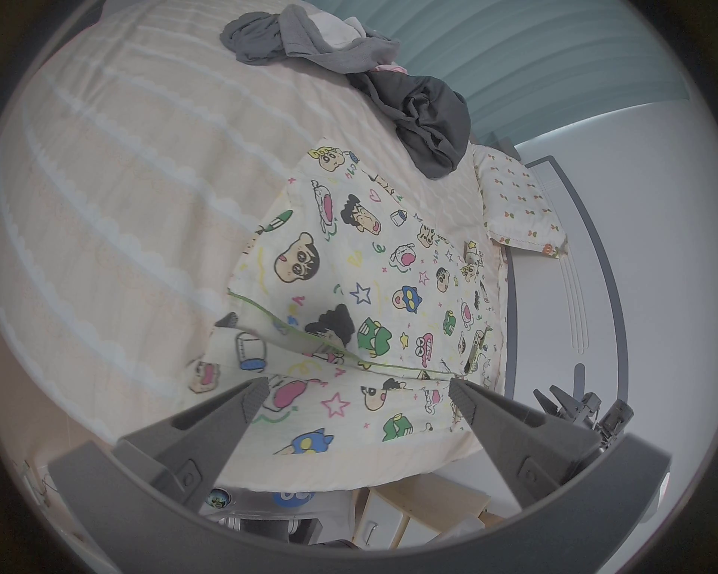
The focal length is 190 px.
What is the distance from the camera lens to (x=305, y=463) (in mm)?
148

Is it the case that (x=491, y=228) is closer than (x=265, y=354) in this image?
No

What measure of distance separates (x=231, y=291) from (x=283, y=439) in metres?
0.132

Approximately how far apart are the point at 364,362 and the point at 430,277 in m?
0.189

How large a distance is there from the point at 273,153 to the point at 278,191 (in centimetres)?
5.3

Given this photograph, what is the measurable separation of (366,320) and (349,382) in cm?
7.1

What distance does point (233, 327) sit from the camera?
0.451 feet

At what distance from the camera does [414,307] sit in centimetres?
27.8

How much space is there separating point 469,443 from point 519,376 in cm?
40.4

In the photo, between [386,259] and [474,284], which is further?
[474,284]

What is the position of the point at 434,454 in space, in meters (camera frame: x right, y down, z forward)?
(0.137, 0.300, 0.266)

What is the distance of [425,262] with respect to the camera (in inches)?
12.17

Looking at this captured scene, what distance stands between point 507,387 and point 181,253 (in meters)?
0.922

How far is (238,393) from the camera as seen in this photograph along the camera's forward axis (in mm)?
67

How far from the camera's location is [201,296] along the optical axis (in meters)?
0.128

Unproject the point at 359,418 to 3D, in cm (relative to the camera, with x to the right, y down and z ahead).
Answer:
(0.1, 13.9, 18.0)

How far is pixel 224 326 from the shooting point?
0.134m

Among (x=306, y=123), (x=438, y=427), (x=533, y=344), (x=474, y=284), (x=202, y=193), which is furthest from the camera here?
(x=533, y=344)

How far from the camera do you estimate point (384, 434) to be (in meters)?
0.198

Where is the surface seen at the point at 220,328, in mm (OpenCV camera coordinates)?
(-101, 30, 121)

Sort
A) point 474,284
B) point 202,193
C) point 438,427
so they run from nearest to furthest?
point 202,193 → point 438,427 → point 474,284

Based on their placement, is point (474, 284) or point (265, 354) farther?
point (474, 284)

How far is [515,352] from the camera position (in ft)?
2.008
